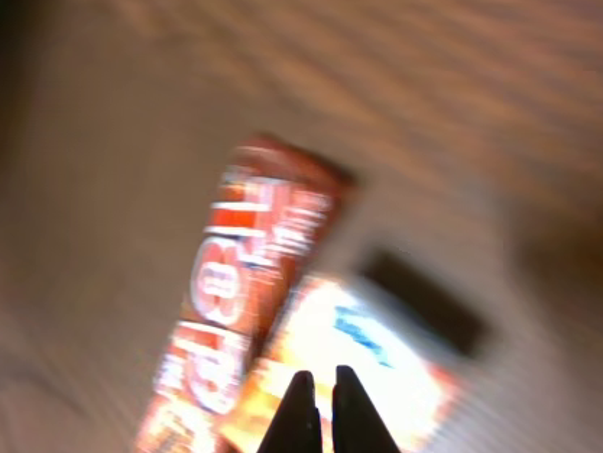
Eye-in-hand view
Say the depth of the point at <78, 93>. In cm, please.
roughly 26.0cm
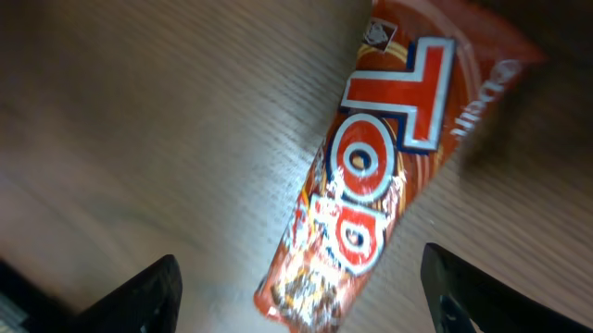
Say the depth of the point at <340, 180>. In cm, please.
roughly 11.2cm
